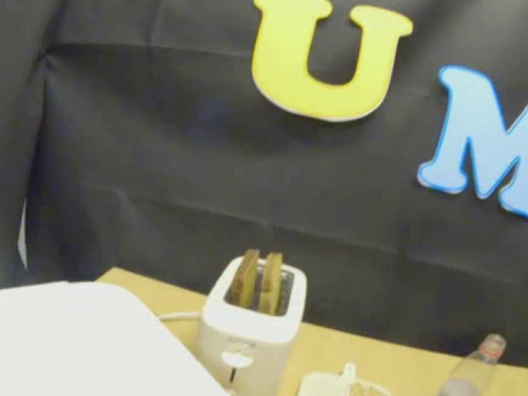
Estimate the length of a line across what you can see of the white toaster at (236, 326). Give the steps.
Real size ≈ 13.5 cm
Opposite edges: (200, 314), (292, 346)
Size in the image = √((292 - 200)² + (346 - 314)²) = 97 px
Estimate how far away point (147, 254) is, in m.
0.976
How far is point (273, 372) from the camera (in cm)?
52.0
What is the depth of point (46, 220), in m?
1.015
